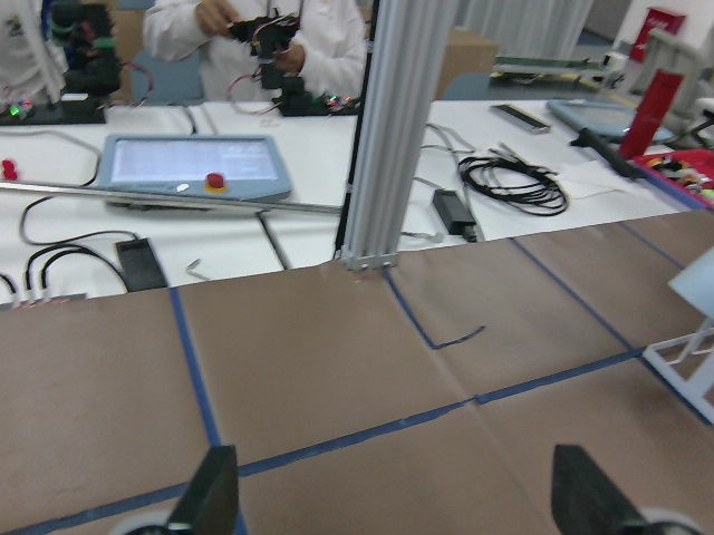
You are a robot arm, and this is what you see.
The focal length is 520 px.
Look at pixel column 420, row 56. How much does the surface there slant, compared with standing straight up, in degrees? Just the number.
3
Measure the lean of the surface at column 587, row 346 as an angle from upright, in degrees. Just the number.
90
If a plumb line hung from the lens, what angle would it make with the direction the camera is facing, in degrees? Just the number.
52
